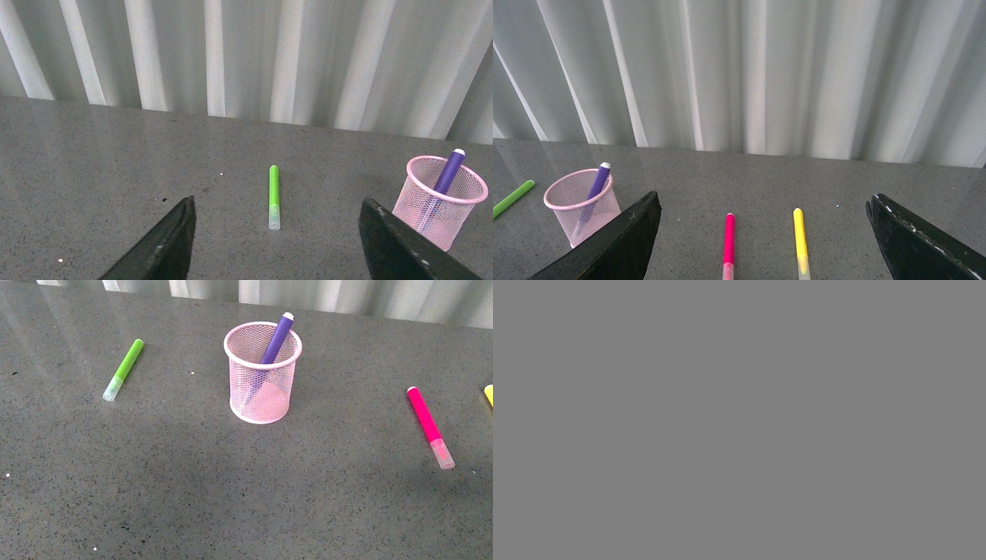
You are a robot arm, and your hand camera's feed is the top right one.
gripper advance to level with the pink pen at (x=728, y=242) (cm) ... 19
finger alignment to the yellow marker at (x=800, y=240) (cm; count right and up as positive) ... (8, -25)
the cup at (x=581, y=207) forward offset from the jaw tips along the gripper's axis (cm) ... 18
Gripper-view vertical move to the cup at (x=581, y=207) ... down
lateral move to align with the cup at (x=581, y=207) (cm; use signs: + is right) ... -23
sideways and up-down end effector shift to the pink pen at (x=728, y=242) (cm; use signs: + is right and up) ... (-3, -25)
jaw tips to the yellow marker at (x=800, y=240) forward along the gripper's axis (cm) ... 19
